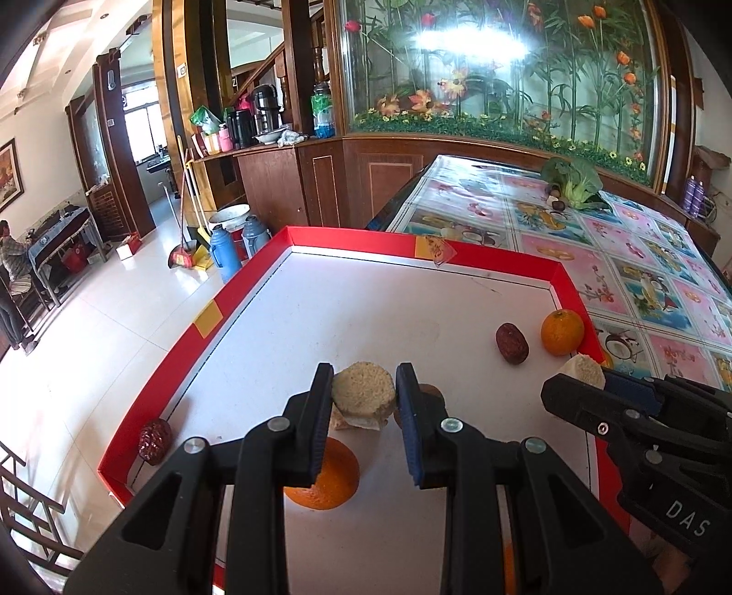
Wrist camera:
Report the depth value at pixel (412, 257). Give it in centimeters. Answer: 23.4 cm
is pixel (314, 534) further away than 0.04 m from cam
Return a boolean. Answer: true
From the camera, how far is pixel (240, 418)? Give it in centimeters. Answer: 13.6 cm
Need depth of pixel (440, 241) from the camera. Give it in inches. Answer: 8.6 in
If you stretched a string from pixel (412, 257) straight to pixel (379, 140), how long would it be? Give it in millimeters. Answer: 1186 mm
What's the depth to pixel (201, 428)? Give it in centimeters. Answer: 13.0 cm
